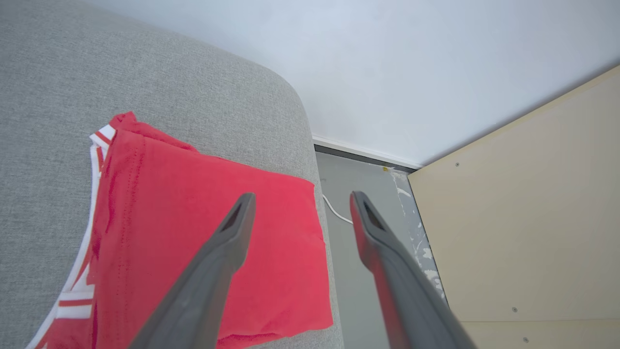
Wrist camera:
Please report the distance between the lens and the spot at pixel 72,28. 21.4cm.
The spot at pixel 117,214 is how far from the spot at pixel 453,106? 77.2cm.
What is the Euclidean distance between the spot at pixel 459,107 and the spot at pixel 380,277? 75.8cm.
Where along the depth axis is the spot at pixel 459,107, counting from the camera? 66.4cm.
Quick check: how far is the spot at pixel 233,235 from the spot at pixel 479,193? 88.4cm.
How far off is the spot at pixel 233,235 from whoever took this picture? 8.4cm.
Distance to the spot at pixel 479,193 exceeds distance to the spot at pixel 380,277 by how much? 68.1cm.
